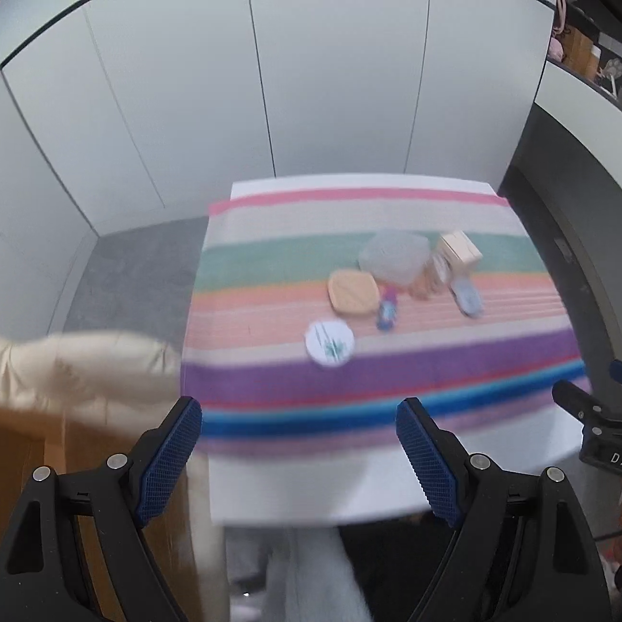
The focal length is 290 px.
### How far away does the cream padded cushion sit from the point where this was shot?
Along the camera's viewing axis, the cream padded cushion is 28.7 cm out.

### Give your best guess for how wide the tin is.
In reality, the tin is 5.7 cm wide.

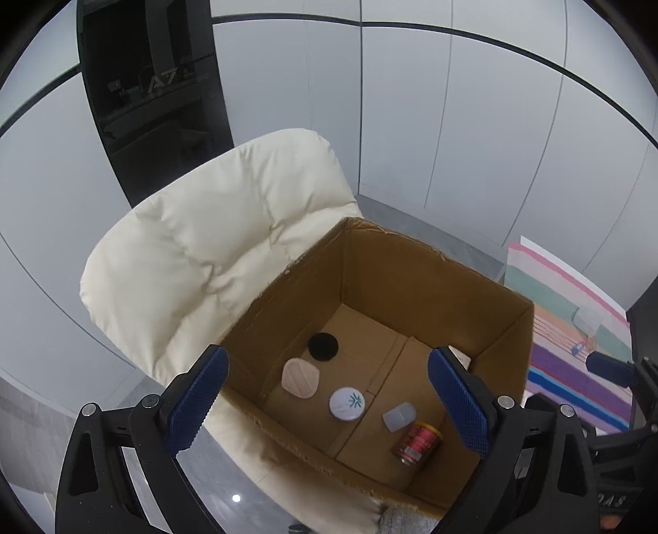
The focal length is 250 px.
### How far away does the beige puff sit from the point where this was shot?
Along the camera's viewing axis, the beige puff is 39.5 cm out.

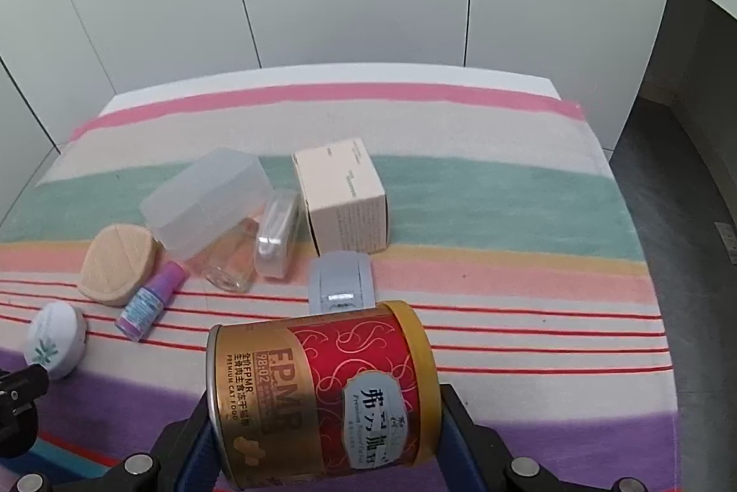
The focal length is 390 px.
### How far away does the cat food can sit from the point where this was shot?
Along the camera's viewing axis, the cat food can is 9.9 cm out.

